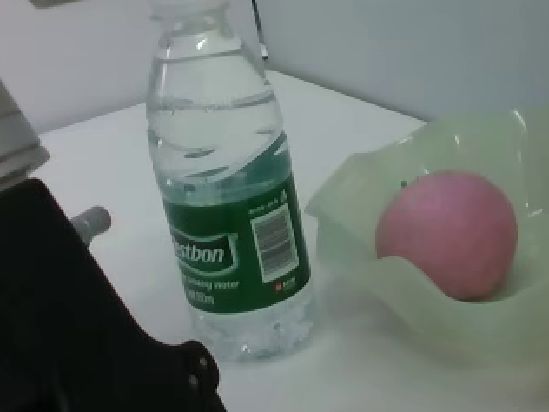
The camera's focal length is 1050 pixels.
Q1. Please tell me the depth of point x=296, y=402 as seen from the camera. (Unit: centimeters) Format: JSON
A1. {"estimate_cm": 45.7}

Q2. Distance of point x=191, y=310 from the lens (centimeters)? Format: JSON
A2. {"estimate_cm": 49.6}

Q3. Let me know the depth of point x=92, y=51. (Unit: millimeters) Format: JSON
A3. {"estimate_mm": 885}

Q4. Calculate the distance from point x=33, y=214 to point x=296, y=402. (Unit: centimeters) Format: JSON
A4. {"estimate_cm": 19.6}

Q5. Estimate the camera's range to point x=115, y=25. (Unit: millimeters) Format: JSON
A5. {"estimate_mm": 888}

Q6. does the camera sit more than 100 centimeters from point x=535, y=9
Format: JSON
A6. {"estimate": false}

